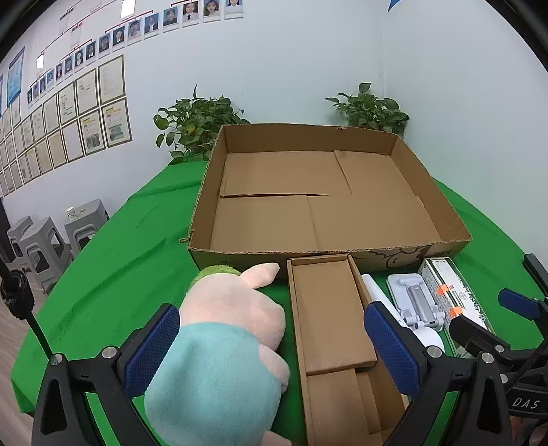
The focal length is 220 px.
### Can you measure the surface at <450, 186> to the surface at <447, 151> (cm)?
14.7 centimetres.

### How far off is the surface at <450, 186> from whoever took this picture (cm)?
69.3 centimetres.

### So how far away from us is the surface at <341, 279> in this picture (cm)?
23.5 centimetres.

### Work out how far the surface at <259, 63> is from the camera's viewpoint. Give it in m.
1.030 metres.

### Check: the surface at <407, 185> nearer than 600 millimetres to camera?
Yes.

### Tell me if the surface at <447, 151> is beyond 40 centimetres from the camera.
Yes.

